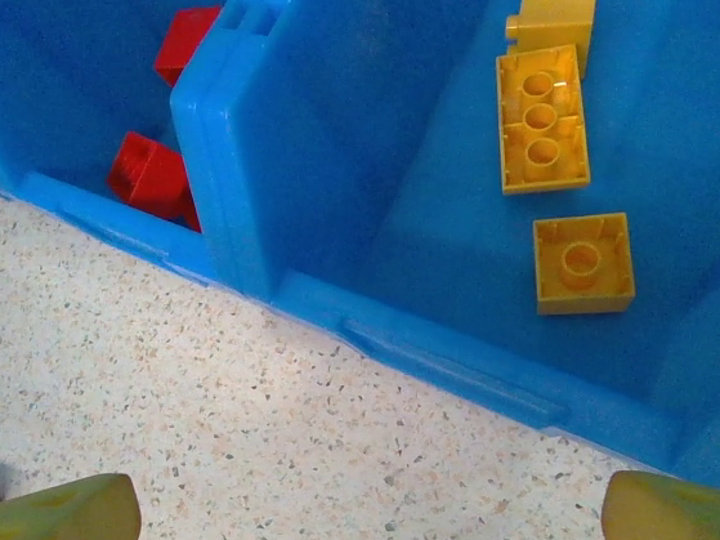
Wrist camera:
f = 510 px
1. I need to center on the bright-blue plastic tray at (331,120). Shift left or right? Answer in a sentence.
I'm going with left.
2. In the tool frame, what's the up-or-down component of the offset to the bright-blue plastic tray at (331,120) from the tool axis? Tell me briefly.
0.055 m up in the tool frame.
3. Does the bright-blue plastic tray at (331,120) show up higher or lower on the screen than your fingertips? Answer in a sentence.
In the image, the bright-blue plastic tray at (331,120) appears higher than the fingertips.
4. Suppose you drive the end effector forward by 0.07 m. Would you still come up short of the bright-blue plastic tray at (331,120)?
yes
